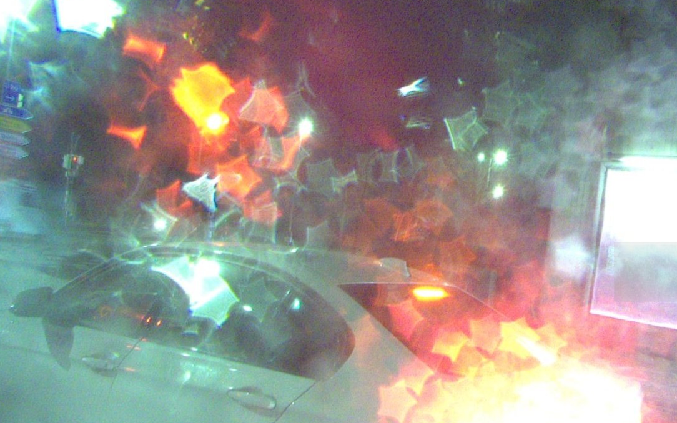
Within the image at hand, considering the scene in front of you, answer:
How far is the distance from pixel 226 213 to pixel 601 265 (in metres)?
7.36

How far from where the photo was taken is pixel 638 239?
391 inches

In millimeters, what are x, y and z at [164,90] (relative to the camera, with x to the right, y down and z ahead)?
(-19073, -12818, 72986)

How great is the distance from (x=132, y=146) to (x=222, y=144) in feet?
108

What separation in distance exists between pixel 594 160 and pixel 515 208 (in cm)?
657

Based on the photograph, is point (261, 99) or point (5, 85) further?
point (261, 99)

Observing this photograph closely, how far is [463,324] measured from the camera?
307cm

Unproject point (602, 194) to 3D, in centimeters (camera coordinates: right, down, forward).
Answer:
(461, -31, 1033)

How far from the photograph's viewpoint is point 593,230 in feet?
34.4

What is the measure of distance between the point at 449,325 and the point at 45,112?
2785cm

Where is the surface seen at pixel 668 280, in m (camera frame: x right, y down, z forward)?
(5.45, 1.09, 9.55)

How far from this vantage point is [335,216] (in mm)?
74160

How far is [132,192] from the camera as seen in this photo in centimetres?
5257

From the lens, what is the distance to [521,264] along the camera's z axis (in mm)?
13840

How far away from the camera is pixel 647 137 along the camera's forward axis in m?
10.1

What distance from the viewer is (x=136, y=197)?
2056 inches

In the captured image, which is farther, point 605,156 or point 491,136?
point 491,136

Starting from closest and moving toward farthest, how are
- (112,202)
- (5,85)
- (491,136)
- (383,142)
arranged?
(5,85)
(383,142)
(491,136)
(112,202)

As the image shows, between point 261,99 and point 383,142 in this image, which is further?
point 261,99

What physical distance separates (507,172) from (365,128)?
10619 millimetres

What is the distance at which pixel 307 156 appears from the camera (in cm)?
7716

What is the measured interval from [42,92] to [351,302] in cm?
2767

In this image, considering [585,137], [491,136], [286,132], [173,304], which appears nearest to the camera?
[173,304]
